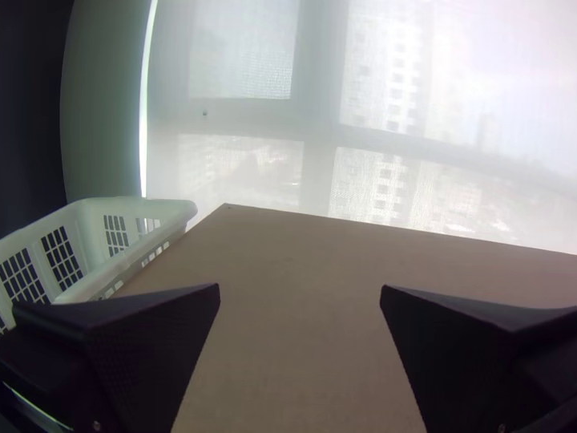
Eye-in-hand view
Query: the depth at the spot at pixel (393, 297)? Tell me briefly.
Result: Estimated at 95 millimetres.
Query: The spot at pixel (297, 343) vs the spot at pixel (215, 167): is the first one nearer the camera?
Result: yes
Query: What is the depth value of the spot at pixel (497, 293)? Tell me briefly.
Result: Somewhere near 316 millimetres.
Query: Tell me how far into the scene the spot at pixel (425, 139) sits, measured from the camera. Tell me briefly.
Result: Close to 622 millimetres.
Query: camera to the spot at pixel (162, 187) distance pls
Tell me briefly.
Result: 830 millimetres.
